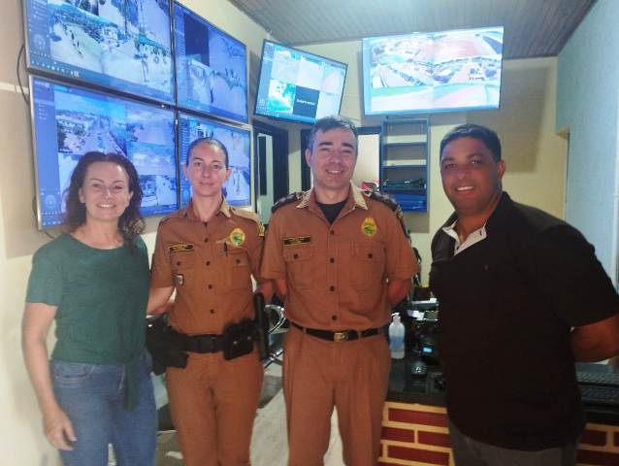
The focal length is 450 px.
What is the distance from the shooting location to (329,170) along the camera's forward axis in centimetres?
178

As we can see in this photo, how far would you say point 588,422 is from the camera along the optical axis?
5.27ft

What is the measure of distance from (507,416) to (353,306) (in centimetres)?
69

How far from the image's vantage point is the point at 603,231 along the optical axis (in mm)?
3574

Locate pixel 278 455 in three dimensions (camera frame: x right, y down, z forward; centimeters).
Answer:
(-17, 127, 259)

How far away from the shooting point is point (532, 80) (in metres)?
5.72

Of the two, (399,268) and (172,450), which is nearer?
(399,268)

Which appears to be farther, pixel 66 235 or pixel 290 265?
pixel 290 265

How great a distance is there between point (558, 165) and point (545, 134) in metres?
0.42

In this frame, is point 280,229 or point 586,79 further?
point 586,79

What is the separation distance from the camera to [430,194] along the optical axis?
211 inches

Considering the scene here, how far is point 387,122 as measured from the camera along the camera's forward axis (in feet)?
16.8

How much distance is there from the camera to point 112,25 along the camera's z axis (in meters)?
2.32

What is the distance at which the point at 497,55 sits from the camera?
436 cm

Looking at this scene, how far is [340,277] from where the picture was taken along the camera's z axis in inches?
70.8

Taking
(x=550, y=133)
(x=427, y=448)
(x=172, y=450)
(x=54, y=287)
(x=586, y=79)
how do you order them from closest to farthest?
1. (x=54, y=287)
2. (x=427, y=448)
3. (x=172, y=450)
4. (x=586, y=79)
5. (x=550, y=133)

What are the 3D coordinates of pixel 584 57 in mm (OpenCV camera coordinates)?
(2567, -1634, 4238)

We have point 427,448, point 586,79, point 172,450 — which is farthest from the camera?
point 586,79

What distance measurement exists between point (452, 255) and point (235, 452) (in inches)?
46.0

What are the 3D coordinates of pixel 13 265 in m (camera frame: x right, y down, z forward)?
(-1.20, 0.13, 1.84)

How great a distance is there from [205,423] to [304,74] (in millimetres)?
3409

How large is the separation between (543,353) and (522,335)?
0.07 m

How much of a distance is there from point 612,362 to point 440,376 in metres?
0.76
